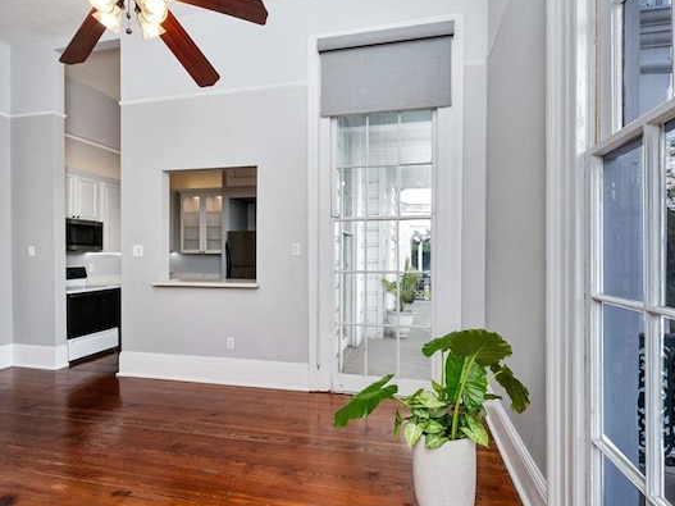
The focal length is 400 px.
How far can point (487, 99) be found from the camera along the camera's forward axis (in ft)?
9.89

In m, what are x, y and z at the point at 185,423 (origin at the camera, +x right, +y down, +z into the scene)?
(-1.04, 1.16, 2.69)

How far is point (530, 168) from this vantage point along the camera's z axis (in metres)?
1.89

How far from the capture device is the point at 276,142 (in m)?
3.41

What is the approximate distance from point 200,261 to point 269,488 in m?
4.96

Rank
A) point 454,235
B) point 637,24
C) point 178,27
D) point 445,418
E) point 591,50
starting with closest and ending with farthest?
1. point 637,24
2. point 591,50
3. point 445,418
4. point 178,27
5. point 454,235

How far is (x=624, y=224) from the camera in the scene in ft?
3.77

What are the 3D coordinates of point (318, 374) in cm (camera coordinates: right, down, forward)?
(-16, 101, 332)

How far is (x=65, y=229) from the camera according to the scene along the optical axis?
4.26 metres

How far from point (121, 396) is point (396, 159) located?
295 cm

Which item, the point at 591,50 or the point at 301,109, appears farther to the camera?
the point at 301,109

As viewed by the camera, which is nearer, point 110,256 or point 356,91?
point 356,91

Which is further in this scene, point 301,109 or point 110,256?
point 110,256

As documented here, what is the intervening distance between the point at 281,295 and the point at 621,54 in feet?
9.01

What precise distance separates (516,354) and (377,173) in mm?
1761

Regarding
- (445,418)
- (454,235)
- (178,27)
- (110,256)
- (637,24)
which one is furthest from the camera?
(110,256)

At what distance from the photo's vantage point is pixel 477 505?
1.83 metres

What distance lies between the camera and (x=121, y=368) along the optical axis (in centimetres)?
374

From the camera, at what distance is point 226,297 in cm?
353

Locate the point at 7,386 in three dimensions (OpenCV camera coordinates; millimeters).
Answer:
(-2919, 1176, 3450)

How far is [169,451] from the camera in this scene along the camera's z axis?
230cm

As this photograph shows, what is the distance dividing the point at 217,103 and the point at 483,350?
307cm

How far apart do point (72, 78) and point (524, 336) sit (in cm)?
542
